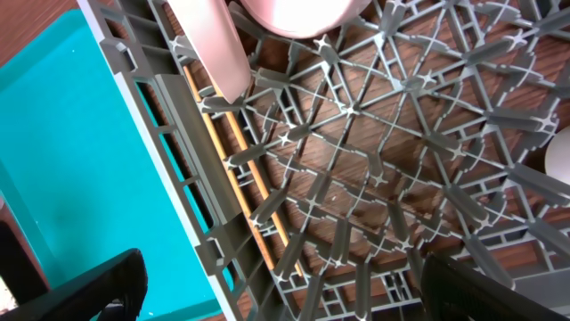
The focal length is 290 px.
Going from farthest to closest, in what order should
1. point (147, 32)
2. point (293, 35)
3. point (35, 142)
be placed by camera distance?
point (35, 142) → point (147, 32) → point (293, 35)

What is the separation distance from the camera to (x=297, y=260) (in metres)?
0.315

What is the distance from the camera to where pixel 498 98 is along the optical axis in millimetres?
246

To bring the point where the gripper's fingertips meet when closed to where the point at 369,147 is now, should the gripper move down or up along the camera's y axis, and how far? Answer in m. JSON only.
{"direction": "up", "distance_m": 0.047}

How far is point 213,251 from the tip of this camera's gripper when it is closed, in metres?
0.190

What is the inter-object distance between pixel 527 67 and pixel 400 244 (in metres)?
0.187

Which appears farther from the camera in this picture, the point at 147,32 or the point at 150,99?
the point at 150,99

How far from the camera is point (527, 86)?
0.245 meters

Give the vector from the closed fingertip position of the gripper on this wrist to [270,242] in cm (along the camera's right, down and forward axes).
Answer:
(-1.4, 6.0, 23.8)

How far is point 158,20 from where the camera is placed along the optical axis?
312 millimetres

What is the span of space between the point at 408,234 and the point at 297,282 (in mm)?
138

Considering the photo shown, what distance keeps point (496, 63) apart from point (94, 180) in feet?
1.559

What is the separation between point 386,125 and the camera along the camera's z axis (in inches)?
10.81

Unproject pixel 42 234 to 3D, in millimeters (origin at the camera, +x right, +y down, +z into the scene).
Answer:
(-370, 116, 440)

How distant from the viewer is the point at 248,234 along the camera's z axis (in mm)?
326

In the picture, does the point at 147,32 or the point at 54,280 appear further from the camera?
the point at 54,280

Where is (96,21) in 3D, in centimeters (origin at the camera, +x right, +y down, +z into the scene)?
(-15.2, -11.3, 23.4)

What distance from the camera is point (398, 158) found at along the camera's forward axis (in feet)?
0.917

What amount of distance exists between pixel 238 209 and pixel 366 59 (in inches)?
7.90

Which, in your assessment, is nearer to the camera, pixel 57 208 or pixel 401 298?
pixel 401 298

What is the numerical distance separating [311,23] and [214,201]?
0.604 feet

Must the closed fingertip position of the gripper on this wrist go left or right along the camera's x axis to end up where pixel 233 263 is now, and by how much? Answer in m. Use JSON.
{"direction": "left", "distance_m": 0.048}

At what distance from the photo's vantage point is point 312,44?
276mm

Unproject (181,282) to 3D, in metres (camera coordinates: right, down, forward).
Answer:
(-0.135, 0.164, 0.384)

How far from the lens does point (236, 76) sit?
0.695 feet

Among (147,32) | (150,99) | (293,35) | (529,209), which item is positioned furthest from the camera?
(150,99)

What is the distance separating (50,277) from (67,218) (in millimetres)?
103
